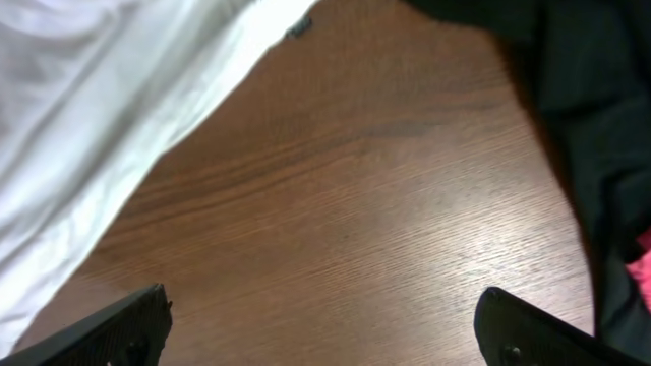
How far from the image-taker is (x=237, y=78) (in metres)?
0.219

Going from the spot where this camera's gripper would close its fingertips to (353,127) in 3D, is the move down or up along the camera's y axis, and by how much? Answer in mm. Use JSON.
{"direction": "up", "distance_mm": 73}

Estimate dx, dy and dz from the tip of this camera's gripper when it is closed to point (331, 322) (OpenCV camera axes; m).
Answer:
(0.007, 0.075, 0.163)

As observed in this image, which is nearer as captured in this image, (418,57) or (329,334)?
(418,57)

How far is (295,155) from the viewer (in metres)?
0.231

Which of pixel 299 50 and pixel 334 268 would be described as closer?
pixel 299 50

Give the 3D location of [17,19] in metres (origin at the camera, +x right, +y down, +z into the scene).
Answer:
(-0.192, -0.102, 0.207)

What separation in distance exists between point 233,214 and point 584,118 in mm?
250

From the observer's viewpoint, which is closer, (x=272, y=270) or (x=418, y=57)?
(x=418, y=57)

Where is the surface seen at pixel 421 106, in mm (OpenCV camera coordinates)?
(69, -53, 230)

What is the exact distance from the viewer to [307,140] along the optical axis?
0.230 meters

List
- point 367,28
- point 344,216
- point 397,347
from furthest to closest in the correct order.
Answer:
1. point 397,347
2. point 344,216
3. point 367,28

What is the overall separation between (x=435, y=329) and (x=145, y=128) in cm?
26.5

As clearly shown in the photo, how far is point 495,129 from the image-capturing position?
0.236 meters

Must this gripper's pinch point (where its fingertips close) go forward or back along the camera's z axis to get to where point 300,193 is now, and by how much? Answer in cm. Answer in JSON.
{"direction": "forward", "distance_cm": 14.2}

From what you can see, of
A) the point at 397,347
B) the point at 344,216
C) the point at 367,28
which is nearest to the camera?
the point at 367,28

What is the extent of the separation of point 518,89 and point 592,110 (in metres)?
0.048

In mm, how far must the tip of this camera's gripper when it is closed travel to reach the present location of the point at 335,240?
151

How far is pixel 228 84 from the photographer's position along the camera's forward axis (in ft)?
0.721

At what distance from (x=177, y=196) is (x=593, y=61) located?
0.953 feet

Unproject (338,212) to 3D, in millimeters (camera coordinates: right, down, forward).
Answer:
(11, 23, 241)

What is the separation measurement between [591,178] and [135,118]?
0.321m

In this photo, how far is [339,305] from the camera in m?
0.255

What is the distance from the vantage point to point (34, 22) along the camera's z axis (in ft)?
0.681

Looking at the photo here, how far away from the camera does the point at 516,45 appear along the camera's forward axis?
0.221m

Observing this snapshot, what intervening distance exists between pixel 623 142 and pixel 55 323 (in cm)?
42.8

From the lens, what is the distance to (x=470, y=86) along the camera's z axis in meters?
0.229
